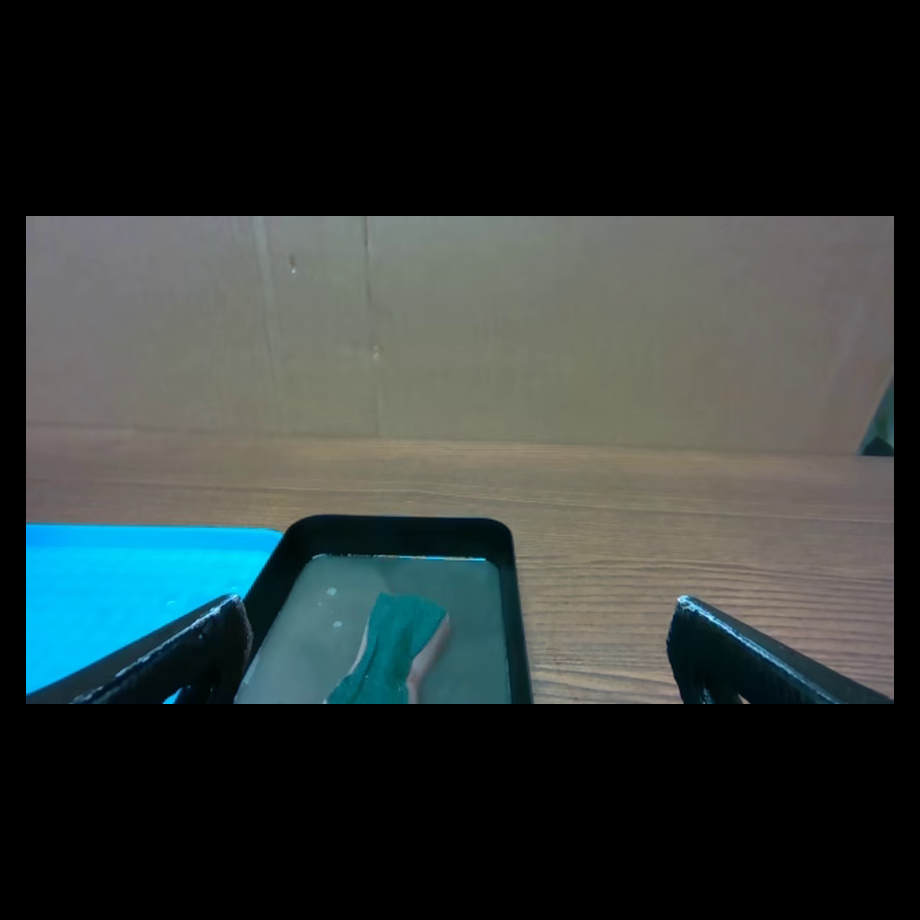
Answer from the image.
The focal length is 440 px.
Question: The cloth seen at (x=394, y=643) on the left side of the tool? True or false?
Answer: true

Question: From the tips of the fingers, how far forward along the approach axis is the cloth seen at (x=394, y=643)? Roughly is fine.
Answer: around 0.13 m

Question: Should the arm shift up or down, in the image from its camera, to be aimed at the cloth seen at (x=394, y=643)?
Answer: down

